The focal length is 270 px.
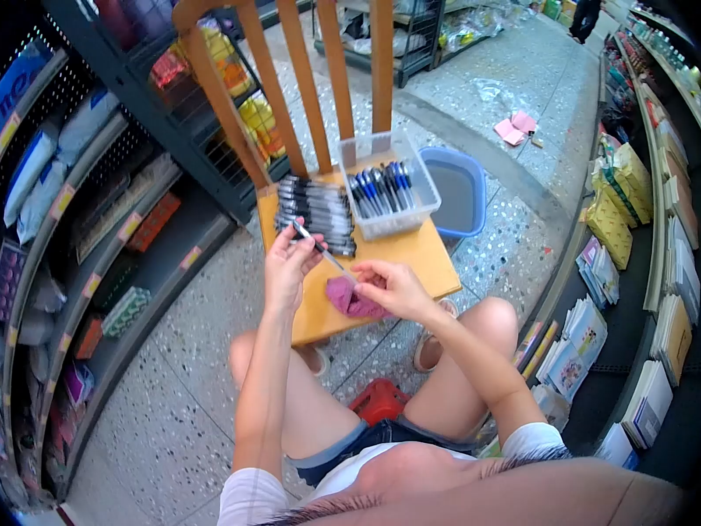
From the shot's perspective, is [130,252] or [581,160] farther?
[581,160]

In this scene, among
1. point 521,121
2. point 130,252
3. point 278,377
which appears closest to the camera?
point 278,377

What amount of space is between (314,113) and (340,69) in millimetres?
100

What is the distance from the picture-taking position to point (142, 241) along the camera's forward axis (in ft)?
2.587

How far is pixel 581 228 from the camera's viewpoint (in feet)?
2.560

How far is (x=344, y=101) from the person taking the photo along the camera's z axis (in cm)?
44.2

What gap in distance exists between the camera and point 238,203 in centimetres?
89.0

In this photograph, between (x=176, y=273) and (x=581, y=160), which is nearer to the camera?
(x=176, y=273)

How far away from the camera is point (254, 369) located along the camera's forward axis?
1.143ft

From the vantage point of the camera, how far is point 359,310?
0.468m

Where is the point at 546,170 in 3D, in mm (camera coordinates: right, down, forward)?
(969, -457, 1012)

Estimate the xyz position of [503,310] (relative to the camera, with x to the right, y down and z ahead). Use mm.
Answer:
(274, 84, 420)

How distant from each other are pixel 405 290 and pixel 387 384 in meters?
0.543

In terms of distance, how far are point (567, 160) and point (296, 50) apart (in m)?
1.457

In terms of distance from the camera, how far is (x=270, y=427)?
0.334m

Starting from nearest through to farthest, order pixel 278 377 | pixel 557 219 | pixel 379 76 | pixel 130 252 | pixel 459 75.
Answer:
pixel 278 377 < pixel 379 76 < pixel 130 252 < pixel 557 219 < pixel 459 75

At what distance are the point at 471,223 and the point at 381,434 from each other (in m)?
0.761

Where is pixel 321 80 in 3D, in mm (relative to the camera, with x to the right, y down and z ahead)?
(-48, -318, 390)

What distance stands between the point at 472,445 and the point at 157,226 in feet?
3.930

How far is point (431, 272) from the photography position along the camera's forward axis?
21.57 inches

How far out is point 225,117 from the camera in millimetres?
405

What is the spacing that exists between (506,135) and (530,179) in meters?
0.254
